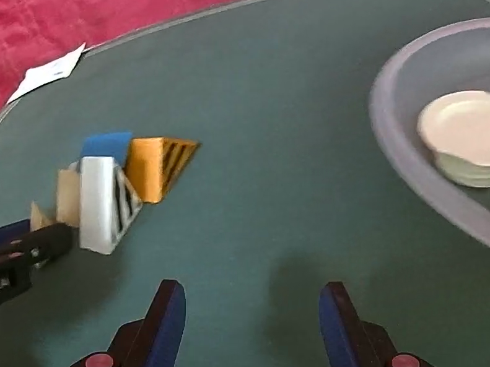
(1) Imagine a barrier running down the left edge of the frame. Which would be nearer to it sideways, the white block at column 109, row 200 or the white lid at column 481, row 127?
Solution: the white block
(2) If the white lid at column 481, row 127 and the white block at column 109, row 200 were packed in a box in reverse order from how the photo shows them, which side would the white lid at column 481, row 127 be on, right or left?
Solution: left
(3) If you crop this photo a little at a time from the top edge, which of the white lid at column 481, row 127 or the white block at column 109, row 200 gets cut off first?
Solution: the white lid
